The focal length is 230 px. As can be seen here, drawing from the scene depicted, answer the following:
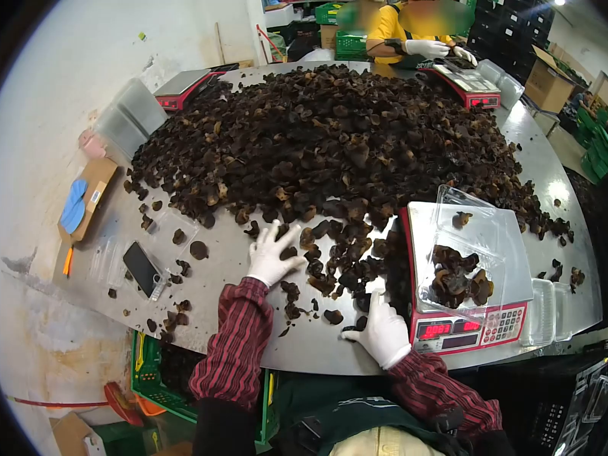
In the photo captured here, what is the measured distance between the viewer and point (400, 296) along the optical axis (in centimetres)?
44.6

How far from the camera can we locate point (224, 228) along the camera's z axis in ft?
1.90

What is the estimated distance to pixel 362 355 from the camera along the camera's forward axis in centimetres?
41.0

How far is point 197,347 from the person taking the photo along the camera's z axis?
45.5cm

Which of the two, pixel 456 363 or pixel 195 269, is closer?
pixel 456 363

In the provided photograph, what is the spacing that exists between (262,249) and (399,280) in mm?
298

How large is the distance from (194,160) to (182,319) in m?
0.50

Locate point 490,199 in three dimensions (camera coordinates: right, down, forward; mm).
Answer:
(500, -86, 478)

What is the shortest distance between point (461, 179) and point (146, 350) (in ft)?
4.26

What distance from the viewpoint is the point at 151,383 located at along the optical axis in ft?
2.45

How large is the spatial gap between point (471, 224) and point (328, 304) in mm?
354

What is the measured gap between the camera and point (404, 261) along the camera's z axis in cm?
46.9

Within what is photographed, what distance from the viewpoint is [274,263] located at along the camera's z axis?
457mm

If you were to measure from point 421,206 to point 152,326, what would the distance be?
28.10 inches

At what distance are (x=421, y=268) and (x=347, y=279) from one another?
162 millimetres

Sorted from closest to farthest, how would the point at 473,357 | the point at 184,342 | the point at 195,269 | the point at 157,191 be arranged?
the point at 473,357
the point at 184,342
the point at 195,269
the point at 157,191

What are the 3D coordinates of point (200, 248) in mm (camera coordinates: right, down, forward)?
(-268, 51, 558)

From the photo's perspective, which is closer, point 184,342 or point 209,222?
point 184,342

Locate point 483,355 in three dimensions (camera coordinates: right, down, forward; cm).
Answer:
(39.4, 28.2, 34.5)

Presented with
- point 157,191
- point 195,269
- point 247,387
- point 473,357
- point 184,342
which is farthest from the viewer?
point 157,191

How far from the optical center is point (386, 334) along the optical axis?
1.158 ft

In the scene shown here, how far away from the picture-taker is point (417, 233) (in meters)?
0.41

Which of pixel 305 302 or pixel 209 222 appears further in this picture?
pixel 209 222
